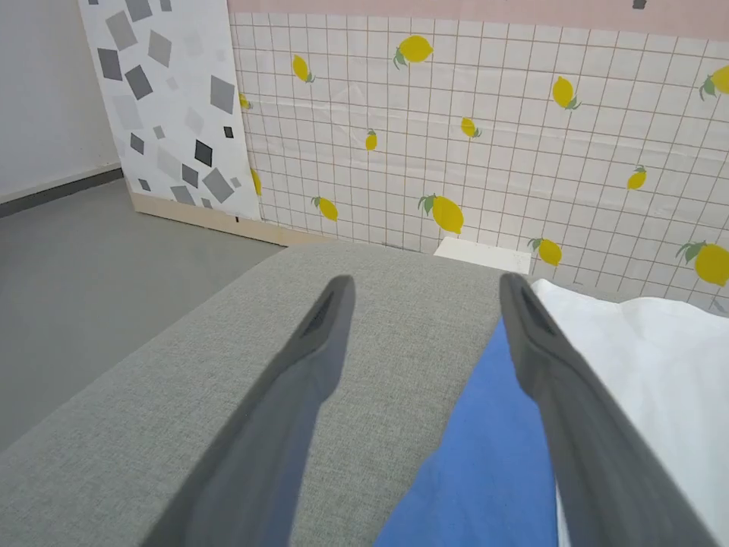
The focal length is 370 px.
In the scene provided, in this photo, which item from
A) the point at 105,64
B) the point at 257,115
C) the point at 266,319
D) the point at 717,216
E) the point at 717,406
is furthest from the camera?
the point at 105,64

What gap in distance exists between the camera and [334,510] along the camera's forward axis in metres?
0.201

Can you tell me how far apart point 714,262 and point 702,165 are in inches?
8.83

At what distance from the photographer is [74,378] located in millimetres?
866

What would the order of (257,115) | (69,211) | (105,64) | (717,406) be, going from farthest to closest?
(69,211) > (105,64) > (257,115) > (717,406)

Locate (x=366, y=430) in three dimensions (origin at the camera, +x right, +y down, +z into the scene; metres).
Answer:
(0.001, 0.099, 0.240)

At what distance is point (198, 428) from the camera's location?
0.251 m

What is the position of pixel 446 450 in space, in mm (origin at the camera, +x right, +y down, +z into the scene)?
(48, 104, 218)

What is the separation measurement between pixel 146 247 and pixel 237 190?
1.246 ft

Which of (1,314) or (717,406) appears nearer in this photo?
(717,406)

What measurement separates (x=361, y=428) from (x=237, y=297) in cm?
20.1

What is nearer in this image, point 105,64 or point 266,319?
point 266,319

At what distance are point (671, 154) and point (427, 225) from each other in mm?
559

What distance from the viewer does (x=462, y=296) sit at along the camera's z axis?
0.362 m

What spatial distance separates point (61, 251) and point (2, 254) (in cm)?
19.9

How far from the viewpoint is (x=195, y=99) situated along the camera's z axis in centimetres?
109.9

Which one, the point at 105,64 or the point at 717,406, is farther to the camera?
the point at 105,64

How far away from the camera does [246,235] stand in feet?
4.326

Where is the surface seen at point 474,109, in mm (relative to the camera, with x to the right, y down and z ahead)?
(242, -364, 788)

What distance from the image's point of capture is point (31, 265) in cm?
125.5

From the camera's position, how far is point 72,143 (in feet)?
5.314

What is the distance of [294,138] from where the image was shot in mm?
1027

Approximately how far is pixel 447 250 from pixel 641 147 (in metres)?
0.466
